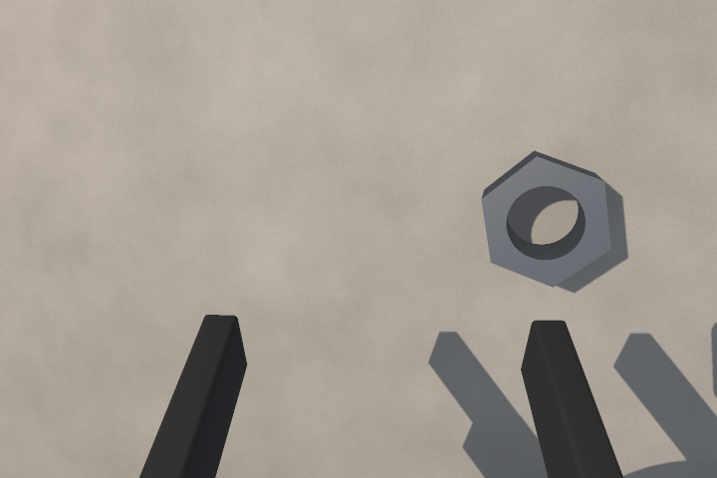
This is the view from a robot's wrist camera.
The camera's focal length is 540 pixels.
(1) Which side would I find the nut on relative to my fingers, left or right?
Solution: Right.
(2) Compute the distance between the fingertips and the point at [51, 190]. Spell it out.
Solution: Nineteen centimetres.
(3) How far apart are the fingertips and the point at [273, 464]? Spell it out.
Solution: Sixteen centimetres.
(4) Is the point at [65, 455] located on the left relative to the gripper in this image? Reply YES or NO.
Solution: YES.
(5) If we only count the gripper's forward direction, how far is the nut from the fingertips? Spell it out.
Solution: Six centimetres.
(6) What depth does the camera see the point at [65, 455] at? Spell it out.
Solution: Twenty-eight centimetres.
